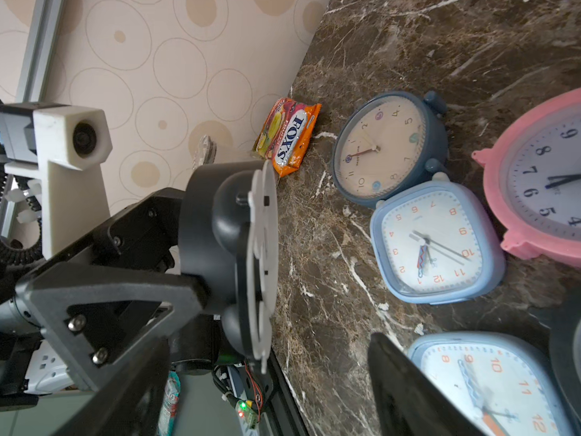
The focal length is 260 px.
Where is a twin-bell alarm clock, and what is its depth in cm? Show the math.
Pixel: (564, 164)
Opposite edges: (559, 95), (559, 260)
Span in the image = 260 - 95 = 165 px
True span: about 10.3 cm
Depth = focal length * true span / span in the image = 260 * 10.3 / 165 = 16.2 cm
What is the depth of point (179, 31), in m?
0.51
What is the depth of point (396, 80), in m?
0.34
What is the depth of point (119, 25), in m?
0.47
